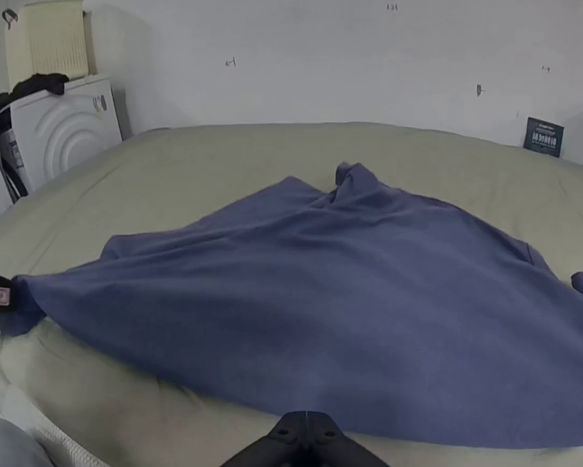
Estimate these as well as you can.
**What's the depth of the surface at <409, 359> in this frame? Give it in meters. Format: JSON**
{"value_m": 0.196}

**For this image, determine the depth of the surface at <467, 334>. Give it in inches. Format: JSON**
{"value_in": 8.3}

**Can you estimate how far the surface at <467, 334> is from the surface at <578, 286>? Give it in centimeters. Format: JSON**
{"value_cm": 18.0}

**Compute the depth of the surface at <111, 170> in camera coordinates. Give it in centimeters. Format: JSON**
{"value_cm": 75.7}

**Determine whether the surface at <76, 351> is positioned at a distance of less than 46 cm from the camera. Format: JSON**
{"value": true}

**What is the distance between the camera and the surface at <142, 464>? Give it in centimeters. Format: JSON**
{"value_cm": 14.3}

